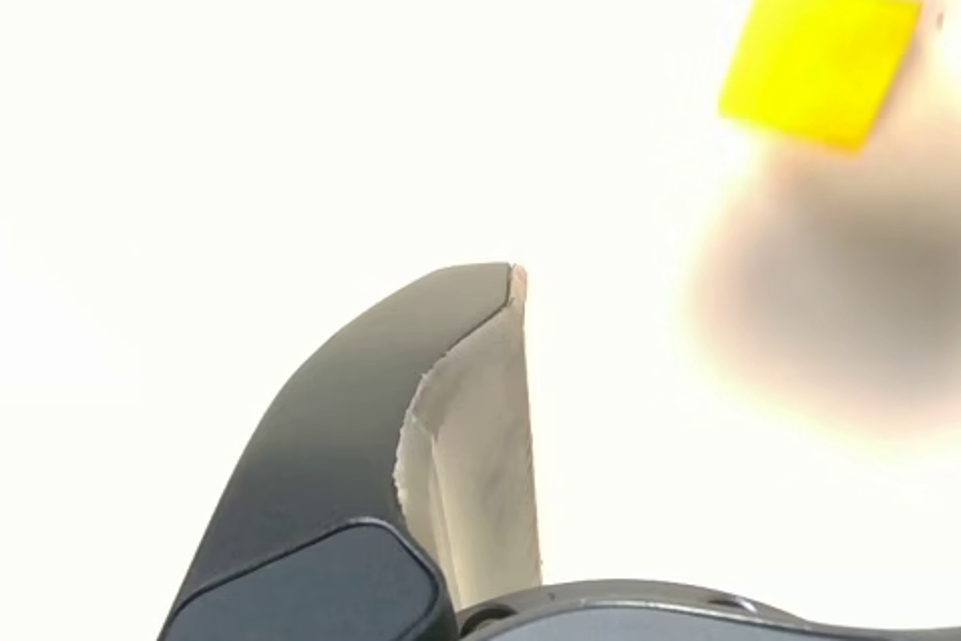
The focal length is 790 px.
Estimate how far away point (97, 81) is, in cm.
29.4
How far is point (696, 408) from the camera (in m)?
0.288
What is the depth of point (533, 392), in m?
0.302
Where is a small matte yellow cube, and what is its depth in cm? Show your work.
Location: (827, 37)
Edge pixels: (744, 33), (893, 76)
Size in the image = √((893 - 744)² + (76 - 33)²) = 155 px
Real size ≈ 4.4 cm
Distance from the camera = focal length × real size / size in the image = 790 × 4.4 / 155 = 22.4 cm
